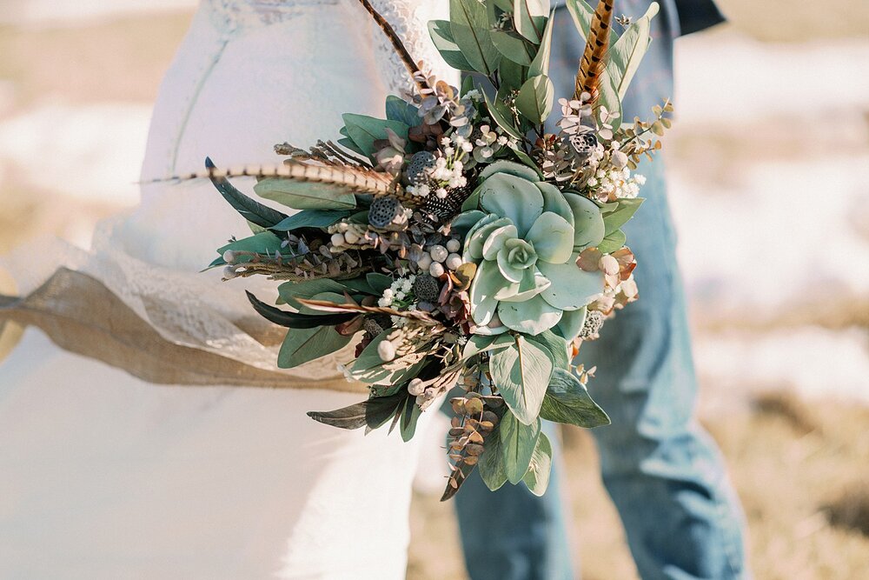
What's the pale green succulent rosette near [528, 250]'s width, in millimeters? Around 141 millimeters across.
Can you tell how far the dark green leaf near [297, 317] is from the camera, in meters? Close to 1.078 meters.
